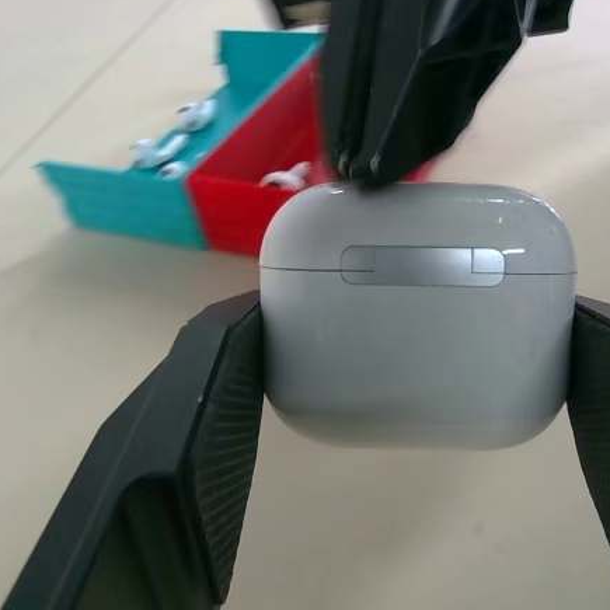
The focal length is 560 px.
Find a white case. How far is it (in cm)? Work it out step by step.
Position in the image: (418, 317)
Edge pixels: (262, 316), (572, 316)
Apparent size = 572 - 262 = 310 px
Physical size ≈ 5.0 cm
Distance from the camera = focal length · physical size / apparent size = 560 · 5.0 / 310 = 9.0 cm
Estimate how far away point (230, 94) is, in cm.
41.7
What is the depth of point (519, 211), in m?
0.087
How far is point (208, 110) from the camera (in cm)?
39.1
